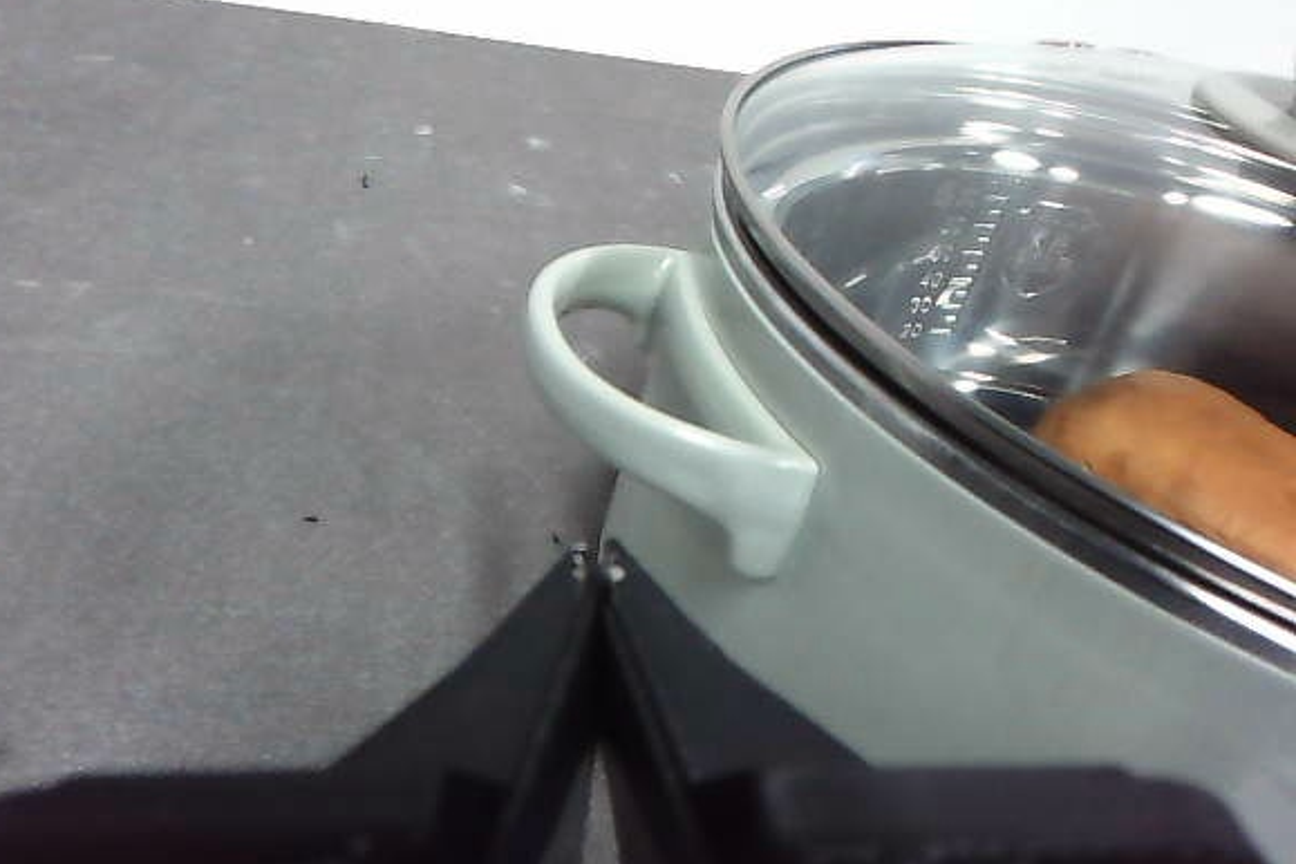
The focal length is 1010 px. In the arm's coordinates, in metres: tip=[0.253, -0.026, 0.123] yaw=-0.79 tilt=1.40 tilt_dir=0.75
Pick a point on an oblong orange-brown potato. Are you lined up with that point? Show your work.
Oblong orange-brown potato: pixel (1182, 457)
Going straight down, the gripper lands: below the image
Gap right in the image ≈ 0.150 m
Gap up in the image ≈ 0.102 m
Image right, in the arm's axes = (cos(yaw), sin(yaw)) = (cos(-0.79), sin(-0.79)) = (0.704, -0.710)
Image up, in the arm's axes = (-sin(yaw), cos(yaw)) = (0.710, 0.704)
Move = gap right × image right + gap up × image up = 0.150 × (0.704, -0.710) + 0.102 × (0.710, 0.704) = (0.178, -0.035) m
Goal = tip + move = (0.253, -0.026) + (0.178, -0.035) = (0.431, -0.061) m
Length of the move = √(0.178² + (-0.035)²) = 0.181 m
Lined up (within 0.02 m)? 0.181 ≥ 0.02, so no
